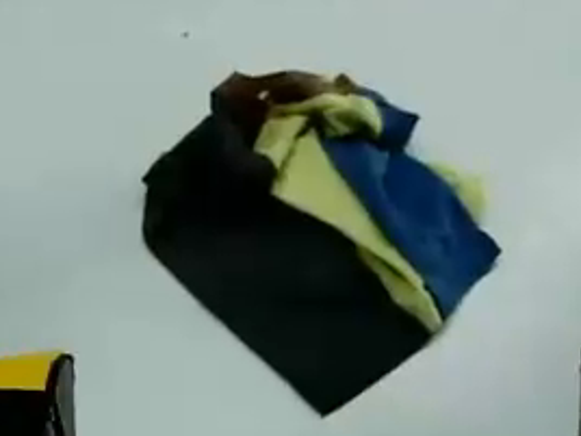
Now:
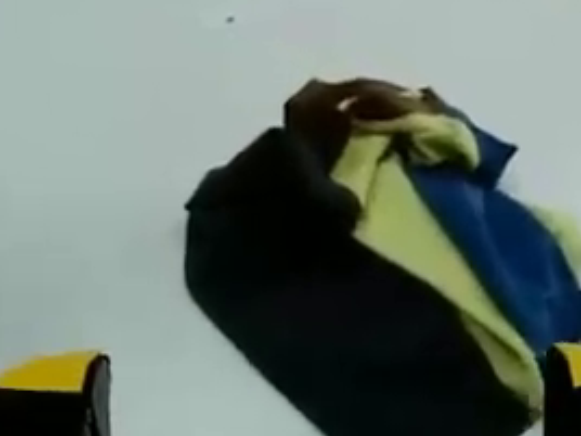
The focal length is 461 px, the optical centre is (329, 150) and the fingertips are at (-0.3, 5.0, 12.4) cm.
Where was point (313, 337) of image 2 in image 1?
[243, 274]
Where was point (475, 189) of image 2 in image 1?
[381, 153]
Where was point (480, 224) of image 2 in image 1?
[377, 178]
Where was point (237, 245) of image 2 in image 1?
[185, 208]
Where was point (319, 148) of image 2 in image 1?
[244, 128]
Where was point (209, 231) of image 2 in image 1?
[161, 198]
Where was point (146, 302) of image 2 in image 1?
[109, 263]
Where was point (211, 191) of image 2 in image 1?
[162, 168]
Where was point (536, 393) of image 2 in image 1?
[426, 312]
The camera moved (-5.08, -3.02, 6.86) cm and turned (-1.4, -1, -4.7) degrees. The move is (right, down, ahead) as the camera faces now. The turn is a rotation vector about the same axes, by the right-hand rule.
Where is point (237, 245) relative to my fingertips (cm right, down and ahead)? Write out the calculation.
In image 1: (185, 208)
Lens distortion: small
Corrected for the turn = (185, 208) rotated by (1.4, 1, 4.7) degrees = (190, 185)
Disparity in y = 185 - 245 = -60 px
Pixels from centre = 185 - 150 = 35 px
Depth = (focal length × move down - pixels from centre × move ahead) / disparity = (461 × (-3.02) - 35 × 6.86) / (-60) = (-1392.22 - 240.1) / (-60) = -1632.32 / (-60) = 27.2 cm
Right of the camera ≈ -5.6 cm
Down from the camera ≈ 5.7 cm
From the fingertips = (right, down, depth) - fingertips = (-5.6, 5.7, 27.2) - (-0.3, 5.0, 12.4) = (-5.3, 0.7, 14.8) cm
Between the fingers? no
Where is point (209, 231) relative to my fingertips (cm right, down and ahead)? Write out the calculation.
In image 1: (161, 198)
Lens distortion: small
Corrected for the turn = (161, 198) rotated by (1.4, 1, 4.7) degrees = (167, 173)
Disparity in y = 173 - 231 = -58 px
Pixels from centre = 173 - 150 = 23 px
Depth = (focal length × move down - pixels from centre × move ahead) / disparity = (461 × (-3.02) - 23 × 6.86) / (-58) = (-1392.22 - 157.78) / (-58) = -1550 / (-58) = 26.7 cm
Right of the camera ≈ -7.2 cm
Down from the camera ≈ 4.8 cm
From the fingertips = (right, down, depth) - fingertips = (-7.2, 4.8, 26.7) - (-0.3, 5.0, 12.4) = (-6.9, -0.2, 14.3) cm
Between the fingers? no
